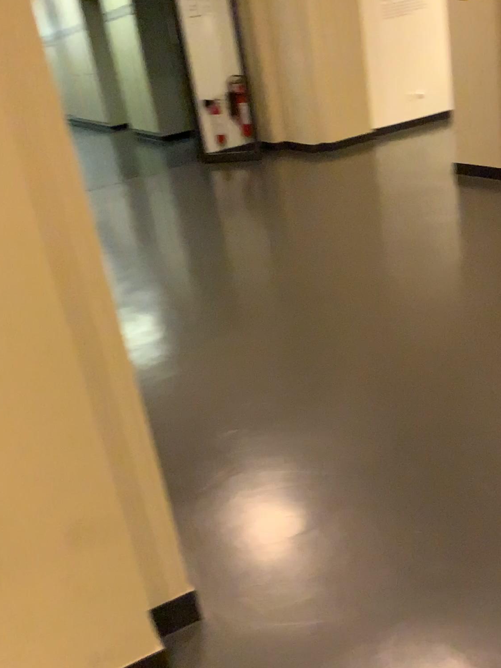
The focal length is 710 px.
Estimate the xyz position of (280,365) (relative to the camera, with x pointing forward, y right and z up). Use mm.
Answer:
(3197, 133, -140)

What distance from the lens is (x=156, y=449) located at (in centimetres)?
271

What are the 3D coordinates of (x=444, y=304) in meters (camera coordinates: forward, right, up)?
(3.49, 0.95, 0.14)

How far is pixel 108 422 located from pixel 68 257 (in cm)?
39

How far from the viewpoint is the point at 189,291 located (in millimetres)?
4289

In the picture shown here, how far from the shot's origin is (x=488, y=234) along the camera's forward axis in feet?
14.3

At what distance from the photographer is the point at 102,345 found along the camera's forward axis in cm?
155

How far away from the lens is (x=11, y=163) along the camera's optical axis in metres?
1.23

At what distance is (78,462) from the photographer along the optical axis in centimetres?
146

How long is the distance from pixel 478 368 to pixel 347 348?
605 millimetres

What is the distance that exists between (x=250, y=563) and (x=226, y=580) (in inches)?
3.4

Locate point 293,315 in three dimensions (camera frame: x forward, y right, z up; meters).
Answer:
(3.70, 0.22, 0.10)

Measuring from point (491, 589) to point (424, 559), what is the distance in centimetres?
19

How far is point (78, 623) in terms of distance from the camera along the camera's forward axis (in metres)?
1.58

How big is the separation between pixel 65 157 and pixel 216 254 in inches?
136

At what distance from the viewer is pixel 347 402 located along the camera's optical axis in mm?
2798

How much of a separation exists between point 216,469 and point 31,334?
130 centimetres

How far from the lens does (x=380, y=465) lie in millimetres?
2372
